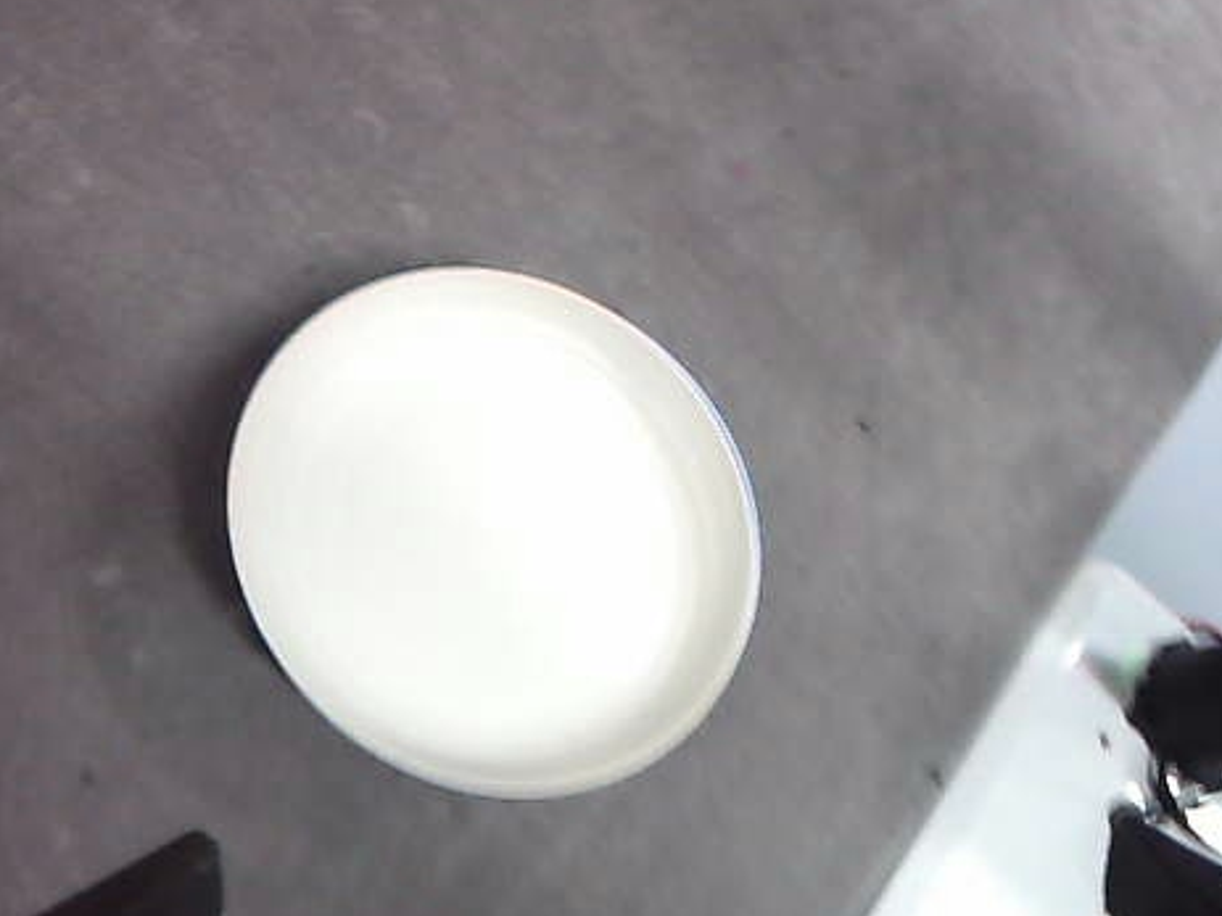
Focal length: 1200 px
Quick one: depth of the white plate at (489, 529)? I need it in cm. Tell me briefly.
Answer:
Seen from the camera, the white plate at (489, 529) lies at a depth of 46.7 centimetres.
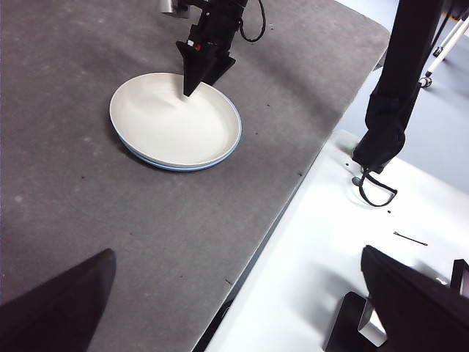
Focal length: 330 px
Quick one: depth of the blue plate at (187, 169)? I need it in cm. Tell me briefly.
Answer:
Seen from the camera, the blue plate at (187, 169) lies at a depth of 49.9 centimetres.
